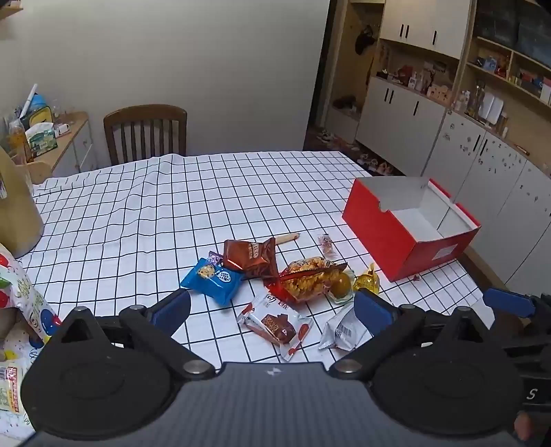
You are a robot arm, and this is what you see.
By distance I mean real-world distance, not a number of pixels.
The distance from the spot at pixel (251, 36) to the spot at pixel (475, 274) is 2.2 m.
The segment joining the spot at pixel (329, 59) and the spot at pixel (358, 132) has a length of 1.0 m.
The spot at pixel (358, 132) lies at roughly 2.6 m from the camera.
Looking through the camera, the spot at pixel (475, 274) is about 1.5 m away.
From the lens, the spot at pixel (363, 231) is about 0.5 m away.
